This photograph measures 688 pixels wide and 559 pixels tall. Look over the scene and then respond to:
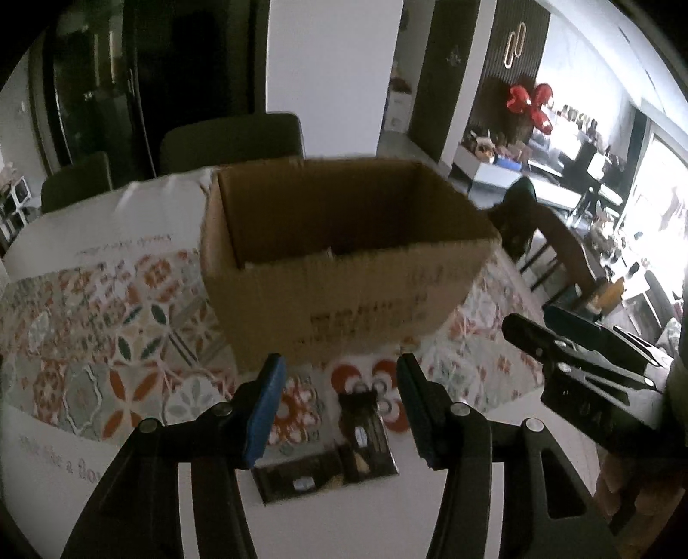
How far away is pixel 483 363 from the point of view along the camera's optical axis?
284 mm

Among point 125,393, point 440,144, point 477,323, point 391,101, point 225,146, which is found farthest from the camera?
point 391,101

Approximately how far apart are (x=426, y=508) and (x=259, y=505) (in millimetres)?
154

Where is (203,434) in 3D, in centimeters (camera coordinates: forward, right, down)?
(6.0, -3.9, 4.1)

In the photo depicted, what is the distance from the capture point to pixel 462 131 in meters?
1.947

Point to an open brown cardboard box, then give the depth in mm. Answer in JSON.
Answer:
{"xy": [344, 258], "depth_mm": 152}

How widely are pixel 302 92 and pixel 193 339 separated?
1.221 metres

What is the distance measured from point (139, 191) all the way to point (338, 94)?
1.019m

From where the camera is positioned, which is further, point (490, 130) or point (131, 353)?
point (490, 130)

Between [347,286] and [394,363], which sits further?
[394,363]

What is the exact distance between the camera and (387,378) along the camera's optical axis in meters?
0.264

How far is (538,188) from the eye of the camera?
80.27 inches

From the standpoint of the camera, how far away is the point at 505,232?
1.969ft

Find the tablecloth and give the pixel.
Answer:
(107, 327)

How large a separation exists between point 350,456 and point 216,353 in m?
0.174

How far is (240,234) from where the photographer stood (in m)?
0.278

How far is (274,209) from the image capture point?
0.266m

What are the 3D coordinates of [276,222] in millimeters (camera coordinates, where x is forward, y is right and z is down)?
(280, -72, -78)

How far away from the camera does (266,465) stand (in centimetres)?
19.4
